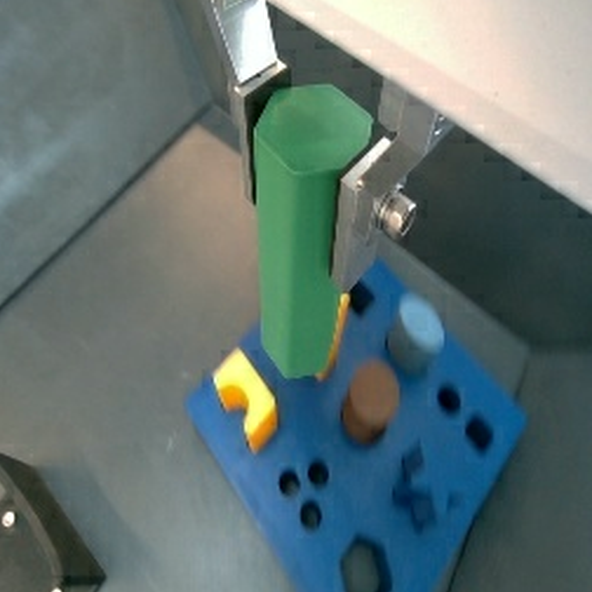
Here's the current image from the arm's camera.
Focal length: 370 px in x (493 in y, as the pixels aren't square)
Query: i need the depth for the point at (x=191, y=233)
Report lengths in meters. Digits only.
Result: 0.476
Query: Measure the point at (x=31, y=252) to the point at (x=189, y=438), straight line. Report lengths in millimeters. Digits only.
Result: 268
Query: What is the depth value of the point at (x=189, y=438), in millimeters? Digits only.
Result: 379
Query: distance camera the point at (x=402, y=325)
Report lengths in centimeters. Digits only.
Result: 32.5
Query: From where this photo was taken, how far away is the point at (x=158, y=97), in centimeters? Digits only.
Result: 52.0
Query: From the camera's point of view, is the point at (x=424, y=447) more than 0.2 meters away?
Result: Yes.
